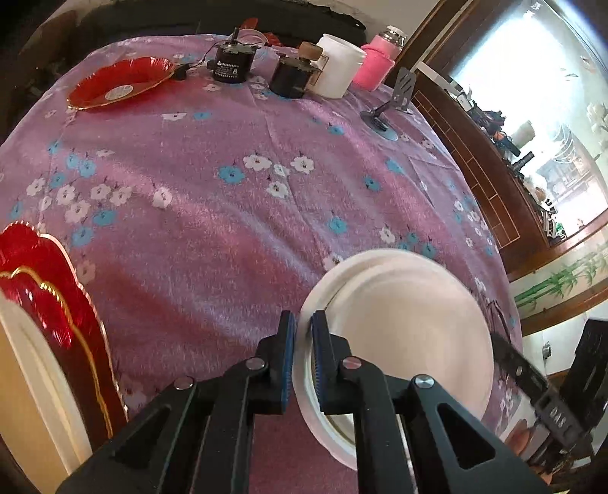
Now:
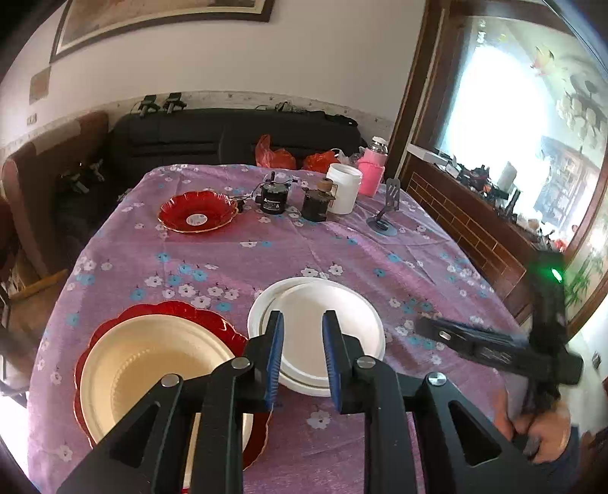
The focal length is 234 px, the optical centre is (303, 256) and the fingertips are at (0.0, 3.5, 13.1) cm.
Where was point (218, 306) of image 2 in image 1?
[96, 217]
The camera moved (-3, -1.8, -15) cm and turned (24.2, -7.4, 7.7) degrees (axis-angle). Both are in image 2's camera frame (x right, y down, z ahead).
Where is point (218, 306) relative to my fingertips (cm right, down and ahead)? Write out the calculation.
In image 1: (96, 217)
Lens distortion: too large to triangulate
Depth by eye ≈ 29.6 cm
Right of the camera ≈ -11.5 cm
Down from the camera ≈ 6.7 cm
Offset = (right, down, depth) - fingertips = (-11.5, 6.7, 29.6) - (0.0, 3.5, 13.1) = (-11.5, 3.2, 16.5) cm
If I closed now, would that point be between the fingertips? no
